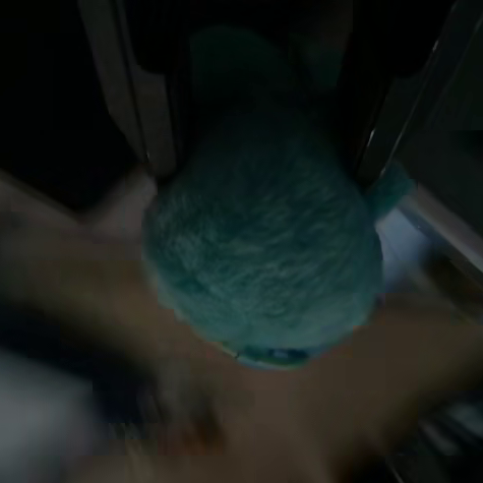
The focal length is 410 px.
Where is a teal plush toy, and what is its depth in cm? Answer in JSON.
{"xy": [261, 246], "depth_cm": 7.5}
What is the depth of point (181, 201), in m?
0.086
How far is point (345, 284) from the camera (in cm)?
8.2
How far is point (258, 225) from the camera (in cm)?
7.7
